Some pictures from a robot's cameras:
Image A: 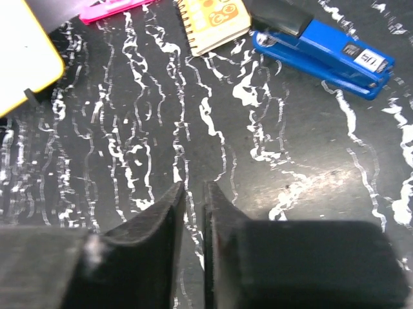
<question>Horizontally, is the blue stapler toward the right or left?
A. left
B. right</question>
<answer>B. right</answer>
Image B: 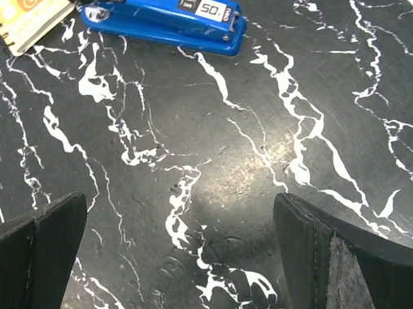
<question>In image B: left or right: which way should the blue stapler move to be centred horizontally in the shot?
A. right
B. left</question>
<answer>A. right</answer>
